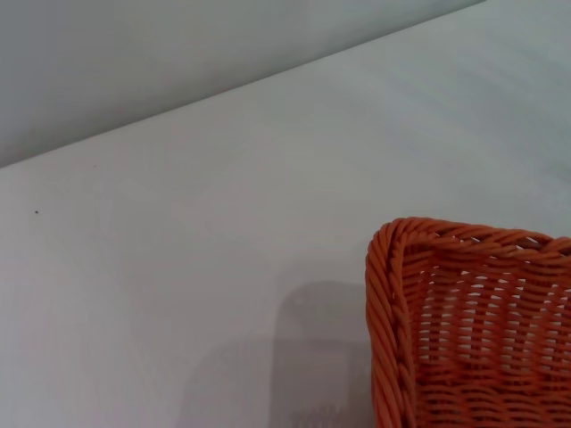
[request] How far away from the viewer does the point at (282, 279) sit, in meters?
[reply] roughly 0.366 meters
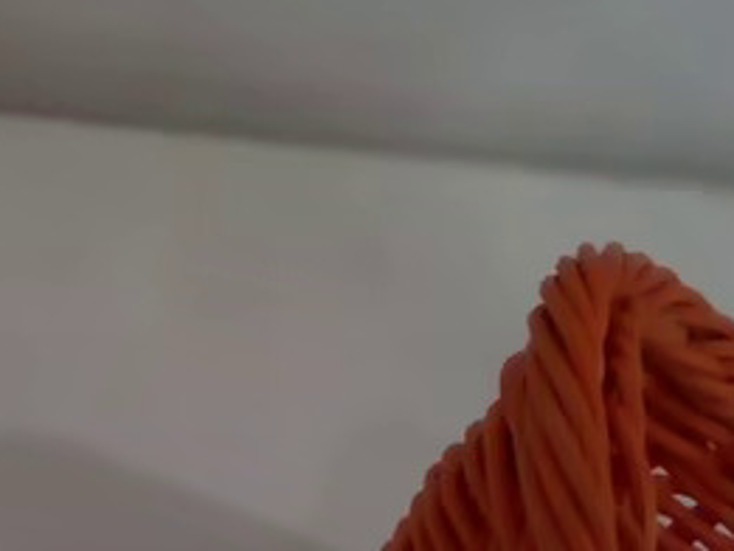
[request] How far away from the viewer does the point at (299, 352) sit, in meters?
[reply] roughly 0.435 meters
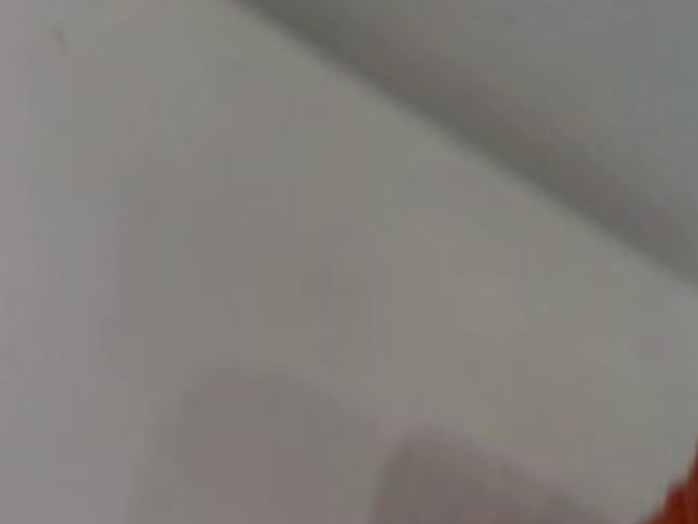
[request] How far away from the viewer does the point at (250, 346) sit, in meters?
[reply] roughly 0.305 meters
